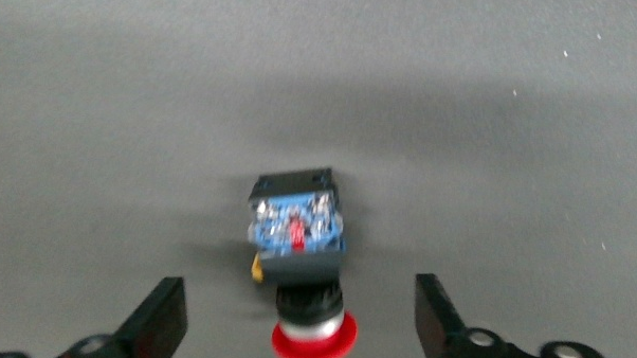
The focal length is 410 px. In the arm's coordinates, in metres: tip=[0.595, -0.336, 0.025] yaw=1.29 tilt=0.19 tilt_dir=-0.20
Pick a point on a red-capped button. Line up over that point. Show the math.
Red-capped button: at (301, 239)
Going straight down, the gripper lands at: (302, 303)
Error right in the picture ≈ 0.000 m
Error up in the picture ≈ 0.027 m
Picture right, in the arm's axes = (cos(yaw), sin(yaw)) = (cos(1.29), sin(1.29)) = (0.277, 0.961)
Picture up, in the arm's axes = (-sin(yaw), cos(yaw)) = (-0.961, 0.277)
Move = error right × picture right + error up × picture up = 0.000 × (0.277, 0.961) + 0.027 × (-0.961, 0.277) = (-0.026, 0.007) m
New position = tip + move = (0.595, -0.336) + (-0.026, 0.007) = (0.569, -0.329) m
Distance to move = √((-0.026)² + 0.007²) = 0.027 m
Already lined up (within 0.02 m)? 0.027 ≥ 0.02, so no
